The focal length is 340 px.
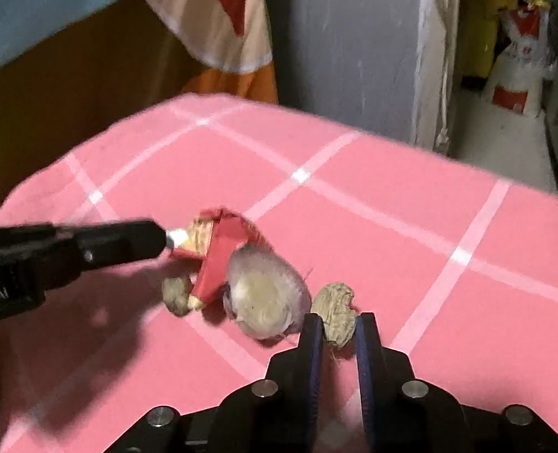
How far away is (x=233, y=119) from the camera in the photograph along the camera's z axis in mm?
260

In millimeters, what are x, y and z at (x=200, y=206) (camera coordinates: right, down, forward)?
(-47, -12, 202)

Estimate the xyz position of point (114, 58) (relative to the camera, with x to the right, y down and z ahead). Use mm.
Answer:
(-186, -181, 306)

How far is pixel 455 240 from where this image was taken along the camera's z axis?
155 millimetres

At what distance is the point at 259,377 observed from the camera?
12.9 centimetres

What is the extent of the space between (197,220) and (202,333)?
54mm

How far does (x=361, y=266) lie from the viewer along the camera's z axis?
157 millimetres

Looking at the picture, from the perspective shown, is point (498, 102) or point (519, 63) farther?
point (498, 102)

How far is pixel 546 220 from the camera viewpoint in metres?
0.148

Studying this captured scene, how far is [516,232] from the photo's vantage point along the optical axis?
0.148m

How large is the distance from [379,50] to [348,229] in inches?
18.15

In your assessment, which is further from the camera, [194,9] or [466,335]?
[194,9]

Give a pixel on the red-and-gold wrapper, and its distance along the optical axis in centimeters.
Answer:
(221, 254), 14.8 centimeters

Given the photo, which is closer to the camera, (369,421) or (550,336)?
(369,421)

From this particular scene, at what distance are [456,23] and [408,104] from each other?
0.175 metres

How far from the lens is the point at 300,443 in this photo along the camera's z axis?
2.48 inches

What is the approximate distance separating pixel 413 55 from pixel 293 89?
262 millimetres

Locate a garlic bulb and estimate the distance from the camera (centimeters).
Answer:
[263,296], 13.3 centimeters

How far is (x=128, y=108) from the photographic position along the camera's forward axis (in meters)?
0.353
